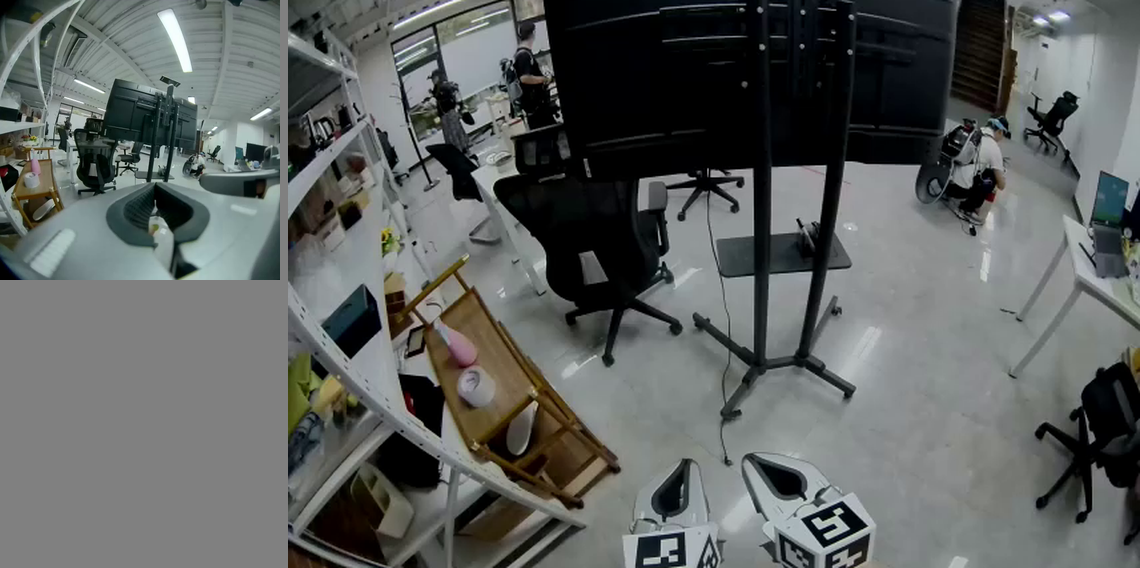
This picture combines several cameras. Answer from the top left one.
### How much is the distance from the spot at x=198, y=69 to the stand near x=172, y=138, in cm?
198 centimeters.

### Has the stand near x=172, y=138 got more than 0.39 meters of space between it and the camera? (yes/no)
Yes.

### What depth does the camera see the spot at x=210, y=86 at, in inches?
67 inches.

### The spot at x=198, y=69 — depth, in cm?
135 centimeters.

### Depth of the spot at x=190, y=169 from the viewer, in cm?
236 centimeters.

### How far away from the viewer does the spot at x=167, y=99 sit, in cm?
85 centimeters.

